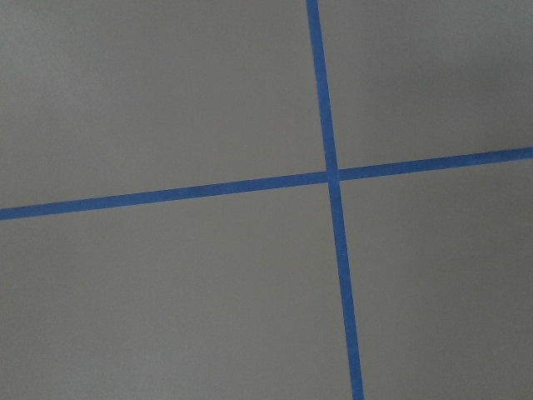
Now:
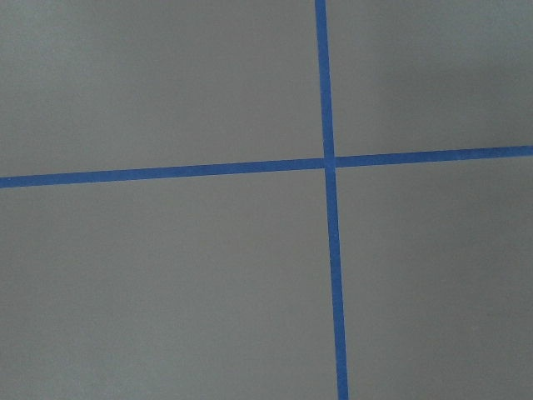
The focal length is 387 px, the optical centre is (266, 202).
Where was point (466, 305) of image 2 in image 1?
[486, 319]
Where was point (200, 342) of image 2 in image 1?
[205, 376]
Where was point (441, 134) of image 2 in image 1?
[450, 139]
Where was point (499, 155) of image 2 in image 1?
[512, 157]
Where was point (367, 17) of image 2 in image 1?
[363, 17]
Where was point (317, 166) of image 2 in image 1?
[320, 180]
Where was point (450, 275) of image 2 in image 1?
[467, 288]
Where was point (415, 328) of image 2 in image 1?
[433, 347]
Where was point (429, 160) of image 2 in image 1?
[438, 167]
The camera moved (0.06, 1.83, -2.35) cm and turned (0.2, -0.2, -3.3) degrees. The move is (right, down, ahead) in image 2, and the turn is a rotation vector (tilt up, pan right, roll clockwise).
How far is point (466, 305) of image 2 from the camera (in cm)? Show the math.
In image 1: (486, 319)
Lens distortion: small
Without the rotation = (486, 319) rotated by (-0.2, 0.2, 3.3) degrees = (481, 333)
Disparity in y = 333 − 305 = 28 px
Pixels from centre = 333 − 202 = 131 px
Depth = (focal length × move down − pixels from centre × move ahead) / disparity = (387 × 1.83 − 131 × (-2.35)) / 28 = (708.21 − (-307.85)) / 28 = 1016.06 / 28 = 36.3 cm
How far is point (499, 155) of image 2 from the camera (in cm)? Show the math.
In image 1: (512, 157)
Lens distortion: small
Without the rotation = (512, 157) rotated by (-0.2, 0.2, 3.3) degrees = (516, 173)
Disparity in y = 173 − 155 = 18 px
Pixels from centre = 173 − 202 = -29 px
Depth = (focal length × move down − pixels from centre × move ahead) / disparity = (387 × 1.83 − (-29) × (-2.35)) / 18 = (708.21 − 68.15) / 18 = 640.06 / 18 = 35.6 cm
